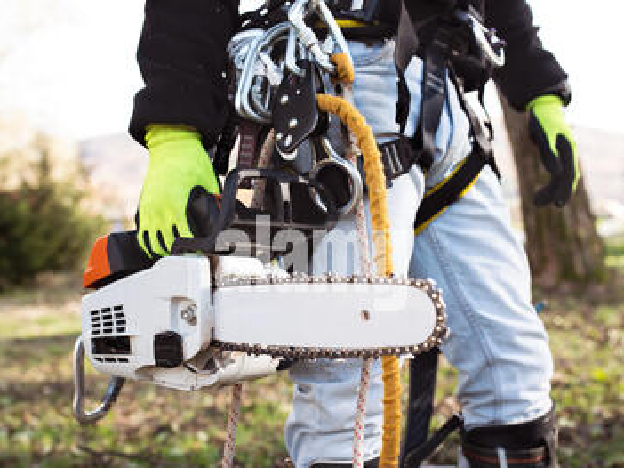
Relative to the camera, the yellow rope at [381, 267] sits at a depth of 119 centimetres.
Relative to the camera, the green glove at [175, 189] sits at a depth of 128 centimetres.
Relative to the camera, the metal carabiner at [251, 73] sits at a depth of 130 centimetres.
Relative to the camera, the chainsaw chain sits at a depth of 117 centimetres.
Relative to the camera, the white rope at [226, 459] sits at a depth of 136 centimetres.
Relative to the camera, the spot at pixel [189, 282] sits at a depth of 122 centimetres.
